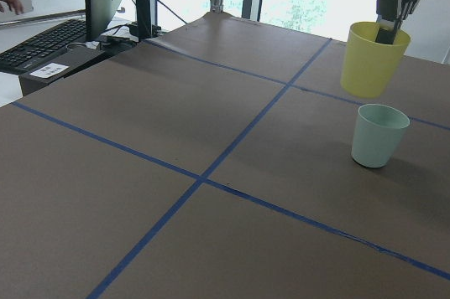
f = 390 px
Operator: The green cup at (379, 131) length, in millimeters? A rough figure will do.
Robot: 102 mm
